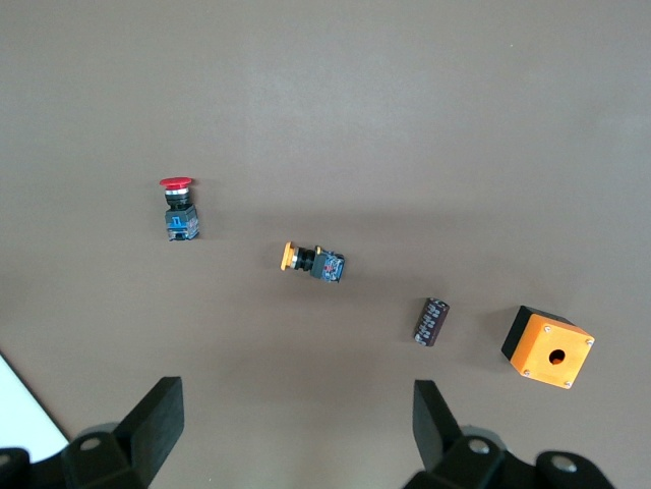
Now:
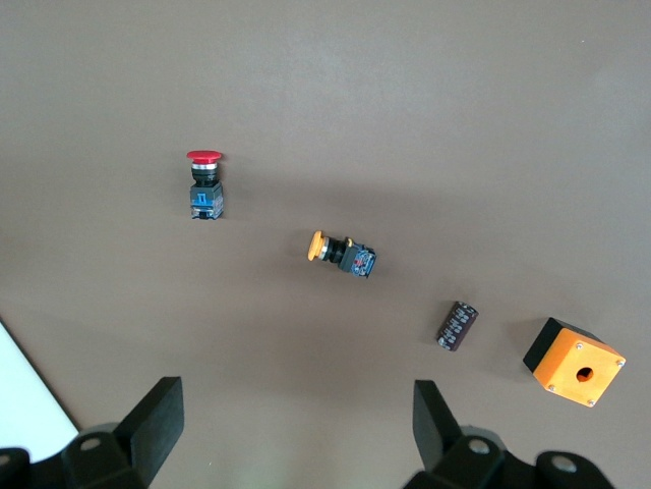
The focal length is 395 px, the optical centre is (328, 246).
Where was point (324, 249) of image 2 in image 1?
[295, 258]
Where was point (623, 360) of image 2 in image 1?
[591, 339]
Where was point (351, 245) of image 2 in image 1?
[319, 252]
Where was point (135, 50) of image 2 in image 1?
[107, 93]
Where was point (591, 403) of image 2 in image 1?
[567, 385]
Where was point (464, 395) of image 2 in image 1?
[448, 390]
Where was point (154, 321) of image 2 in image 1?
[143, 342]
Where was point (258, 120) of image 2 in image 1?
[223, 145]
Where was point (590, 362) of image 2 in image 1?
[560, 344]
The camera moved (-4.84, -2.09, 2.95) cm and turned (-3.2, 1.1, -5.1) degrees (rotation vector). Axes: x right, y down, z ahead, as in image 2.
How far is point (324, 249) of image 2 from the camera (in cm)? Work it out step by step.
In image 1: (295, 258)
Lens distortion: small
Without the rotation = (295, 258) rotated by (3.2, -1.1, 5.1) degrees = (287, 233)
Shift in x = 287 - 324 = -37 px
Pixels from centre = 287 - 328 = -41 px
Depth = (focal length × move right - pixels from centre × move ahead) / shift = (395 × (-4.84) - (-41) × 2.95) / (-37) = (-1911.8 - (-120.95)) / (-37) = -1790.85 / (-37) = 48.4 cm
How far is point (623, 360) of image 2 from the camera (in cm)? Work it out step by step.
In image 1: (591, 339)
Lens distortion: small
Without the rotation = (591, 339) rotated by (3.2, -1.1, 5.1) degrees = (569, 337)
Shift in x = 569 - 623 = -54 px
Pixels from centre = 569 - 328 = 241 px
Depth = (focal length × move right - pixels from centre × move ahead) / shift = (395 × (-4.84) - 241 × 2.95) / (-54) = (-1911.8 - 710.95) / (-54) = -2622.75 / (-54) = 48.6 cm
